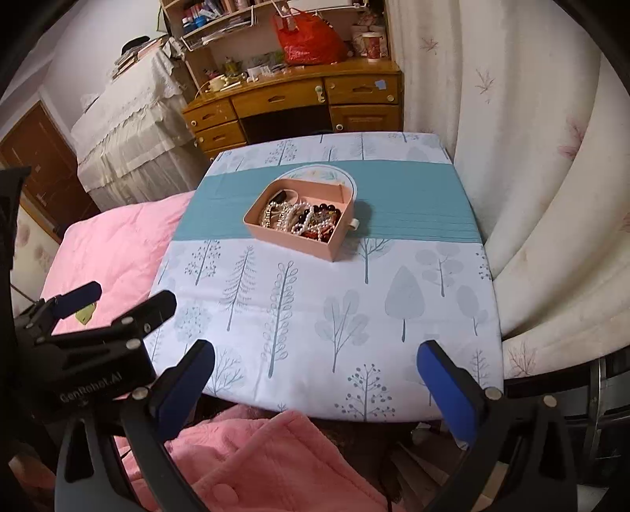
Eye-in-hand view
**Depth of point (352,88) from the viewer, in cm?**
Somewhere near 85.1 centimeters.

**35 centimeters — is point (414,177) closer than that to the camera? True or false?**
false

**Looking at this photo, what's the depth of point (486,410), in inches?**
It's 2.3 inches away.

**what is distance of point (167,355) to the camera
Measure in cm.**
Depth: 36.0 centimeters.

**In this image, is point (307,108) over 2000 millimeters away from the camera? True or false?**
false

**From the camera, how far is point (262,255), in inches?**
Close to 16.7 inches.

